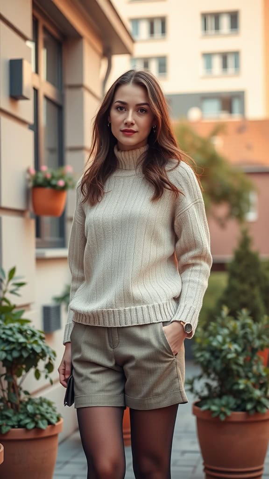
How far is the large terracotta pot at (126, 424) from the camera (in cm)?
548.4
